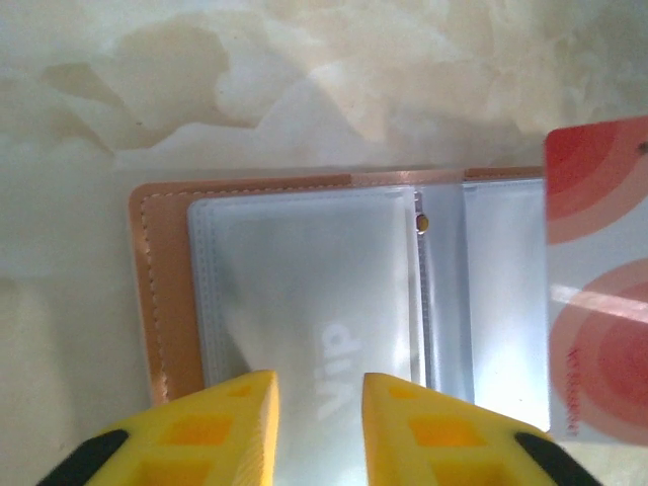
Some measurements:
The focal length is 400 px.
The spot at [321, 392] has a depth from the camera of 4.0 in.
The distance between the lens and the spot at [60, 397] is 3.4 in.
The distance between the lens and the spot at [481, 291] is 5.2 in.
